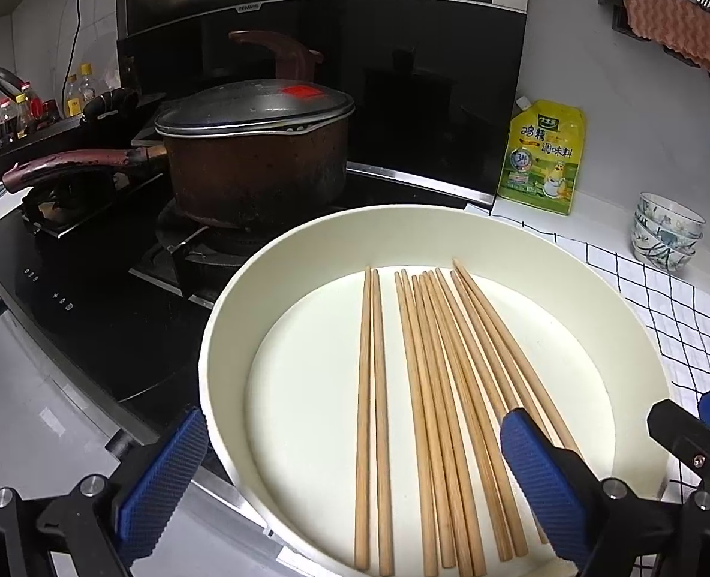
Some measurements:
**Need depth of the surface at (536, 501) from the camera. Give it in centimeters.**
Somewhere near 7.7 cm.

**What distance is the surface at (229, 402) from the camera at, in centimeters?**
It's about 18.7 cm away.

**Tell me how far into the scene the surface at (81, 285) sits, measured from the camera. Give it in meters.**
The camera is 0.337 m from the surface at (81, 285).

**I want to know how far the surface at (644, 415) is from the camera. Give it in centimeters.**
Approximately 17.3 cm.

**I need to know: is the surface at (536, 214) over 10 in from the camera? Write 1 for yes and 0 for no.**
1

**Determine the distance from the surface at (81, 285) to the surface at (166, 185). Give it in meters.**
They're about 0.268 m apart.

